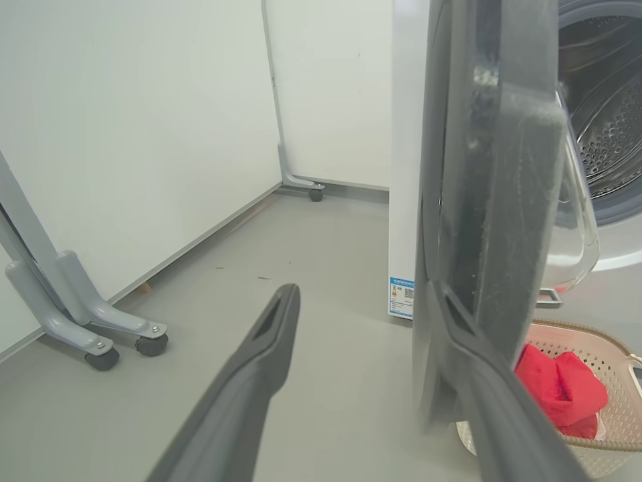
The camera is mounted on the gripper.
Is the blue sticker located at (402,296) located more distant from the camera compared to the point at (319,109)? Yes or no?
no
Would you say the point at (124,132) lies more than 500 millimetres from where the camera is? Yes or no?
yes
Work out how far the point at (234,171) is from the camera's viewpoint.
1149 millimetres
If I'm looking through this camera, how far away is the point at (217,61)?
995 millimetres
